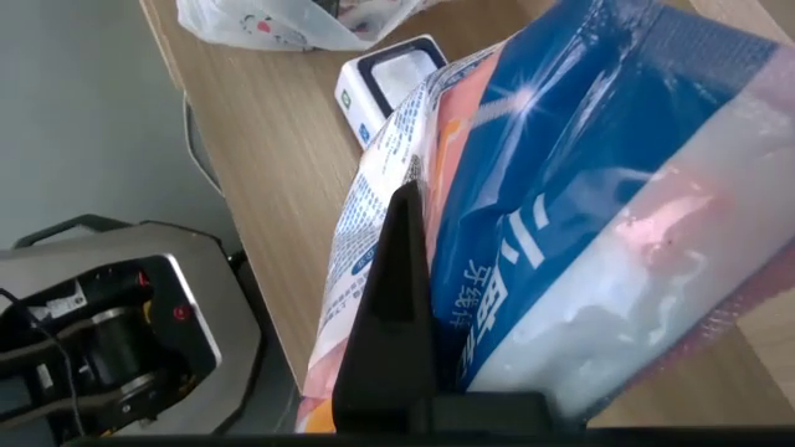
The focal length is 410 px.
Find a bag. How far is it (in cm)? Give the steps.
Location: (299, 25)
Opposite edges: (181, 25), (396, 25)
Apparent size = 396 − 181 = 215 px
Actual size ≈ 24.0 cm
Depth = focal length × actual size / apparent size = 410 × 24.0 / 215 = 45.8 cm
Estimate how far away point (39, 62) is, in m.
1.101
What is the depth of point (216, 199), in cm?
108.6
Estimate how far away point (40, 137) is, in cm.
103.0
